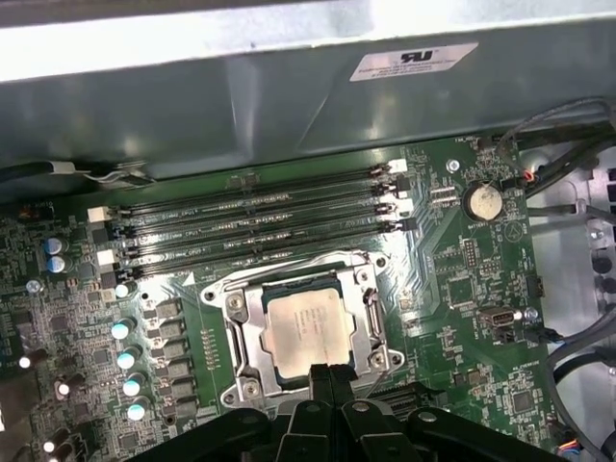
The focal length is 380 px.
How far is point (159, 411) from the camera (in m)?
0.196
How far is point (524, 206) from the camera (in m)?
0.226
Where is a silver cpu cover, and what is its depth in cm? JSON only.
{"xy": [248, 327], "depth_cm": 19.7}
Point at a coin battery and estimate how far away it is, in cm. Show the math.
Location: (484, 203)
Opposite edges: (461, 201), (502, 201)
Size in the image = 502 − 461 = 41 px
Real size ≈ 2.3 cm
Depth = focal length × real size / size in the image = 380 × 2.3 / 41 = 21.3 cm
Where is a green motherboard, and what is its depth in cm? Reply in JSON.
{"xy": [463, 279], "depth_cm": 22.1}
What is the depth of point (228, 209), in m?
0.199
